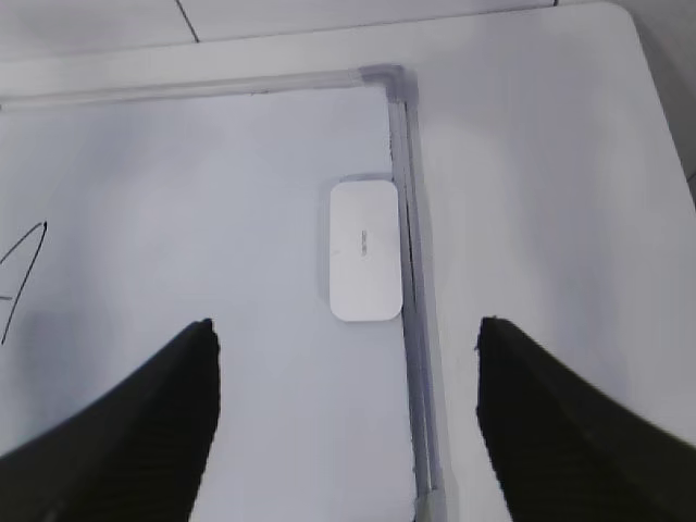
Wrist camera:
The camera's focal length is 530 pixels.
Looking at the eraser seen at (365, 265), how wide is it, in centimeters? 6.3
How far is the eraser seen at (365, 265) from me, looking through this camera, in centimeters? 47.2
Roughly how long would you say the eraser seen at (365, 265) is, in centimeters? 13.3
